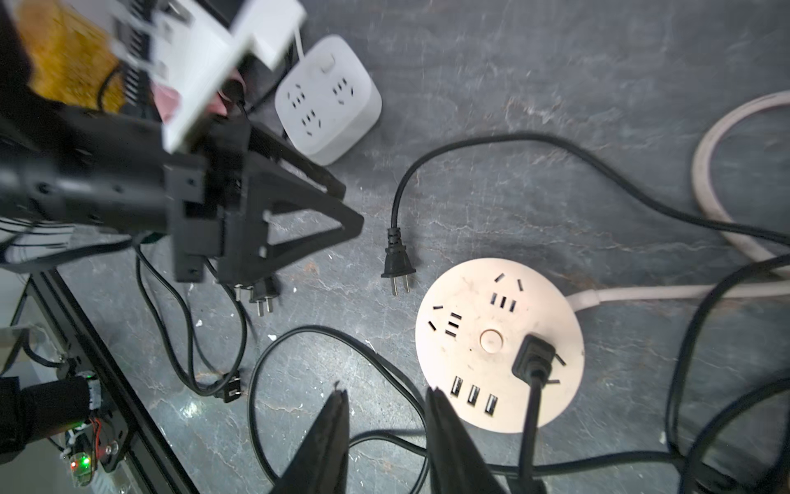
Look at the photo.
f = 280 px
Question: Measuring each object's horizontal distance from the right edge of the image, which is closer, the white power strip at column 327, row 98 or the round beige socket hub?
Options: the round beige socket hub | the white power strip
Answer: the round beige socket hub

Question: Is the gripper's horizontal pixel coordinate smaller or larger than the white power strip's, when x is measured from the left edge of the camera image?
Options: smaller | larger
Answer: larger

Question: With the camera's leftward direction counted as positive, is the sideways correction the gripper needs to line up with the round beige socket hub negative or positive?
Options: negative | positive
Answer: negative

